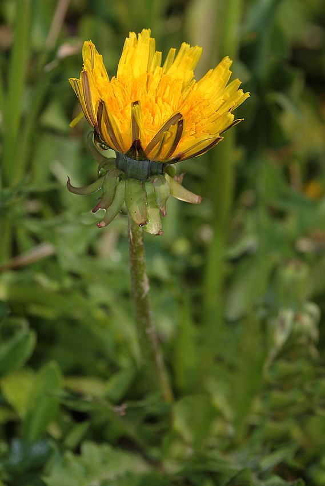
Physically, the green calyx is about 0.03 meters in length.
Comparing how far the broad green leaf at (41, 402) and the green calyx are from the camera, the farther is the broad green leaf.
